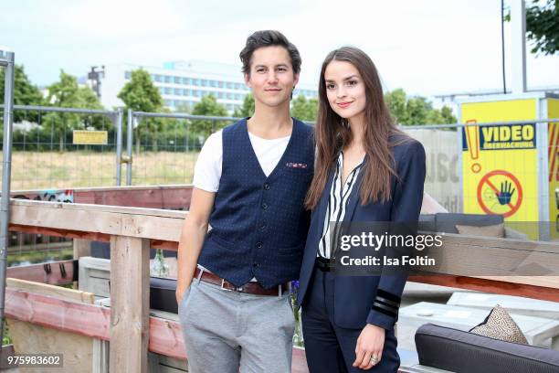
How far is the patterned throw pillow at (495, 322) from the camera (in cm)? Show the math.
Edge pixels: (471, 328), (528, 343)
Real size ≈ 19.5 cm
Apparent size = √((528 - 471)² + (343 - 328)²) = 59 px
Focal length ≈ 670 px
Depth = focal length × real size / apparent size = 670 × 19.5 / 59 = 221.4 cm
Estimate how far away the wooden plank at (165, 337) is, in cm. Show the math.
Edge pixels: (166, 319), (167, 356)
Real size ≈ 15.2 cm
Apparent size = √((167 - 166)² + (356 - 319)²) = 37 px
Depth = focal length × real size / apparent size = 670 × 15.2 / 37 = 275.2 cm
